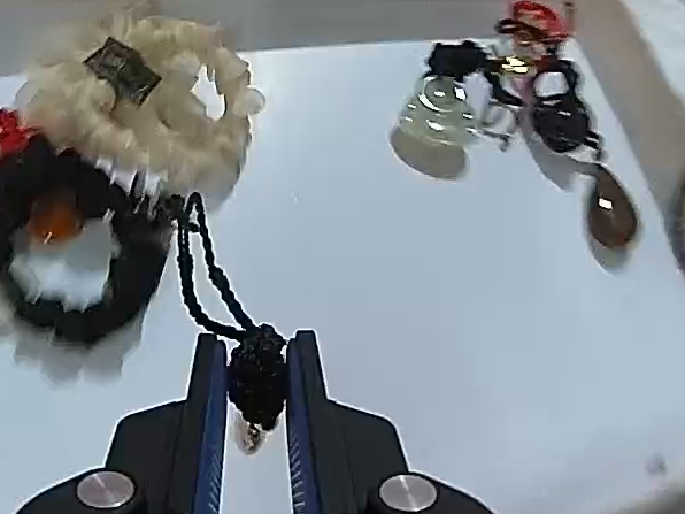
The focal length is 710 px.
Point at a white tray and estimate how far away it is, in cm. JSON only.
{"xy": [551, 380], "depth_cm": 24.3}
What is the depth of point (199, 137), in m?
0.250
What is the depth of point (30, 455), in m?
0.201
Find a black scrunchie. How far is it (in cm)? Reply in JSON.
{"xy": [39, 171], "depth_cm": 22.3}
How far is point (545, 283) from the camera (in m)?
0.262
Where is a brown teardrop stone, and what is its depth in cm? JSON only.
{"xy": [608, 202], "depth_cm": 27.5}
